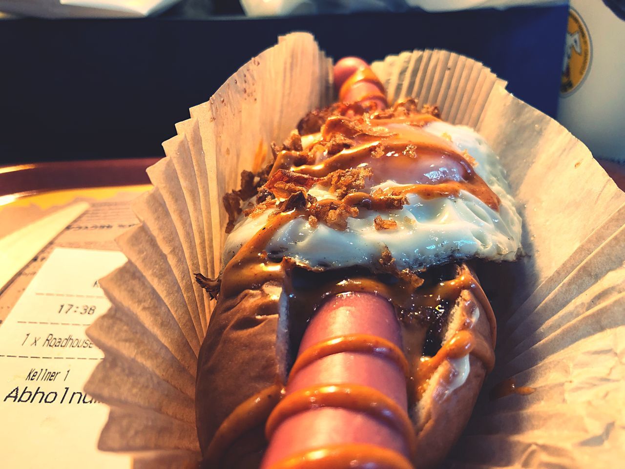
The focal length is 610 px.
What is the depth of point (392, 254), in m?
0.17
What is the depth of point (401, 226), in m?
0.18
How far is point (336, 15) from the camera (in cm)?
34.0
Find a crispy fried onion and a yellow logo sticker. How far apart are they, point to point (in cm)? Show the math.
Crispy fried onion: pixel (347, 181), depth ≈ 18.8 cm
Yellow logo sticker: pixel (575, 53), depth ≈ 28.2 cm
Offset in the image plane ≈ 13.0 cm
Depth offset = 28.2 - 18.8 = 9.4 cm
Distance = sqrt(offset in the image plane^2 + depth offset^2) = sqrt(13.0^2 + 9.4^2) = 16.0 cm
